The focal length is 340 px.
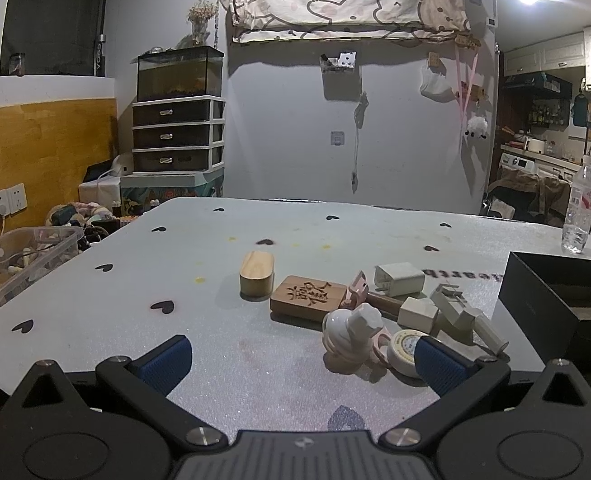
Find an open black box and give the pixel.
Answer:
(571, 308)

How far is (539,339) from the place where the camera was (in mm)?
284

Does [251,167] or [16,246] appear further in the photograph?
[251,167]

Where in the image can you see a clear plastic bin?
(1, 274)

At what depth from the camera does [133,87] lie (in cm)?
129.7

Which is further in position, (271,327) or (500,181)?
(500,181)

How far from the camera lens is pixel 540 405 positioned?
57 mm

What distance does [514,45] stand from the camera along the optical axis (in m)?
2.349

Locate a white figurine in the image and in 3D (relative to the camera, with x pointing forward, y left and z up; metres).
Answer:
(352, 337), at (0.284, -0.049, -0.085)

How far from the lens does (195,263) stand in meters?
0.478

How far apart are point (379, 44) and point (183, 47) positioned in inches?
31.62

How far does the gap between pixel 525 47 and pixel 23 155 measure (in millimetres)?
3712

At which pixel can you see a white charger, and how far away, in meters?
[399, 279], 0.396 meters

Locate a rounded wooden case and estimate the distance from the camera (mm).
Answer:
(257,276), 395 mm

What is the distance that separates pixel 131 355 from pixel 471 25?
4.998ft

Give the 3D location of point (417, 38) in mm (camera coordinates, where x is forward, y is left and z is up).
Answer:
(1084, -463, 793)

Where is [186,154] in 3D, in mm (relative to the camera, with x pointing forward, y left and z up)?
(1164, 395, 315)

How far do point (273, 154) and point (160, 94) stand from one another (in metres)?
0.525

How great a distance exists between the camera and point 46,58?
90.6cm

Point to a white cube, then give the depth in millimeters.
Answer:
(418, 313), 333 millimeters

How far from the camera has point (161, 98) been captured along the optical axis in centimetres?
113.0

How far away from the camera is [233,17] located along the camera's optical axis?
1.118m

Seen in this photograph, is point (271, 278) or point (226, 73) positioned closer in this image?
point (271, 278)
